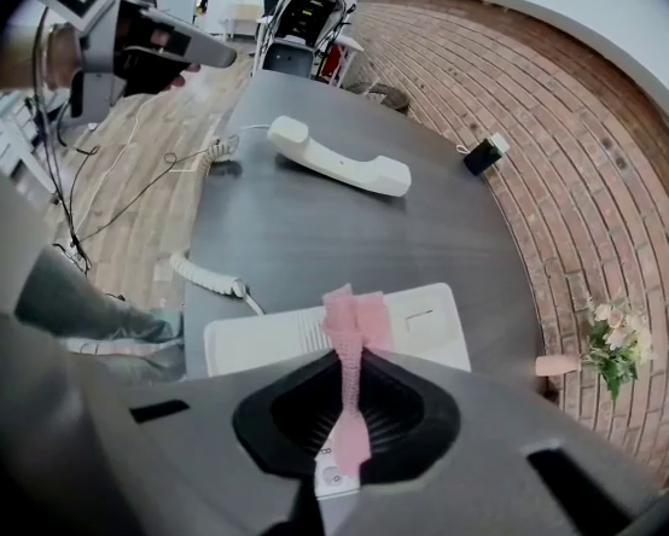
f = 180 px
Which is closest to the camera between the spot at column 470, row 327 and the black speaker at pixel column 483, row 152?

Pretty sure it's the spot at column 470, row 327.

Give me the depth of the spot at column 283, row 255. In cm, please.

18.2 cm or so.

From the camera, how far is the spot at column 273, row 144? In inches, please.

Approximately 7.4 in.

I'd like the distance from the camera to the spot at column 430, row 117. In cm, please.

The spot at column 430, row 117 sits about 70.4 cm away.

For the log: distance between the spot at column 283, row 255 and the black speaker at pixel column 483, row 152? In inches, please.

They're about 26.8 in apart.

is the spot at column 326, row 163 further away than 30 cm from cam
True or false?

false

